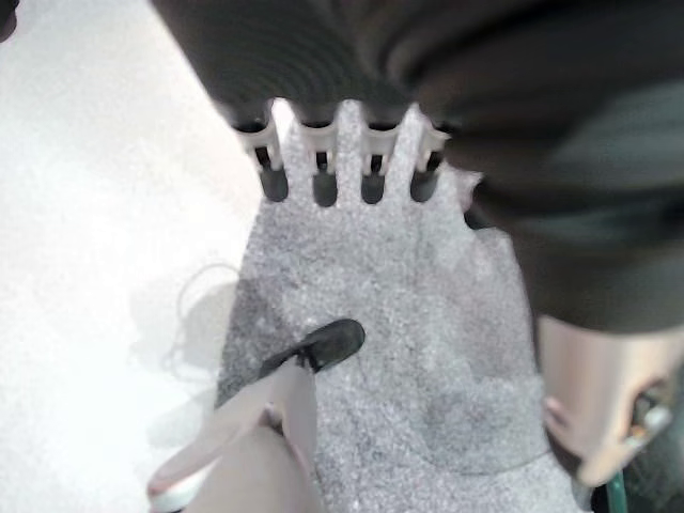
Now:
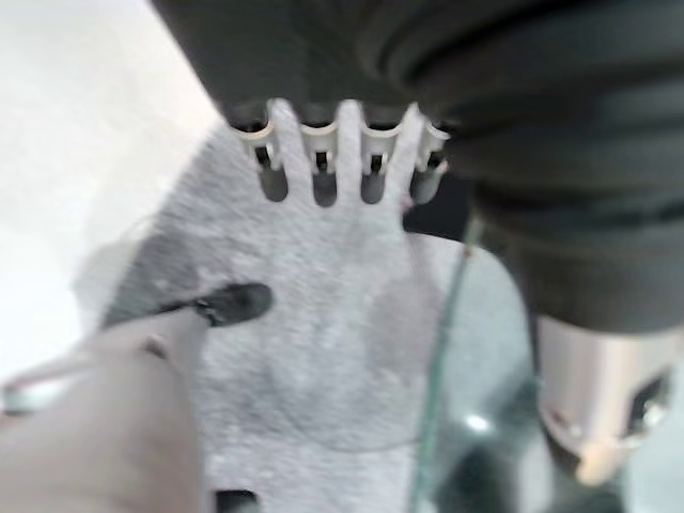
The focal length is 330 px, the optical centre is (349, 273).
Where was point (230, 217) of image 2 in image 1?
[302, 262]
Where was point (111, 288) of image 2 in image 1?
[216, 358]
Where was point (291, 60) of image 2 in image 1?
on the gripper
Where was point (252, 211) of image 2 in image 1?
[320, 251]
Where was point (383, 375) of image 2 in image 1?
[496, 386]
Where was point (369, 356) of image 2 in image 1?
[475, 367]
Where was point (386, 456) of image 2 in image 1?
[525, 472]
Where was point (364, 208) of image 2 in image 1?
[426, 218]
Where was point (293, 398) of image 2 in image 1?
[410, 428]
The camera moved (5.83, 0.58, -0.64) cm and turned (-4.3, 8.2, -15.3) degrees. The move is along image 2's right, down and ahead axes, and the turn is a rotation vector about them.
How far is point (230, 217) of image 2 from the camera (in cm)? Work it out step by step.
Match in image 1: (302, 262)
Lens distortion: small
Without the rotation = (302, 262) rotated by (4.3, -8.2, 15.3) degrees = (261, 218)
Disparity in x = 261 - 230 = 31 px
Pixels from centre = 261 - 349 = -88 px
Depth = (focal length * move right - pixels from centre * move ahead) / disparity = (330 * 5.83 - (-88) * (-0.64)) / 31 = (1923.9 - 56.32) / 31 = 1867.58 / 31 = 60.2 cm
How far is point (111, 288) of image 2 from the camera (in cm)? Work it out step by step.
Match in image 1: (216, 358)
Lens distortion: small
Without the rotation = (216, 358) rotated by (4.3, -8.2, 15.3) degrees = (144, 291)
Disparity in x = 144 - 111 = 33 px
Pixels from centre = 144 - 349 = -205 px
Depth = (focal length * move right - pixels from centre * move ahead) / disparity = (330 * 5.83 - (-205) * (-0.64)) / 33 = (1923.9 - 131.2) / 33 = 1792.7 / 33 = 54.3 cm
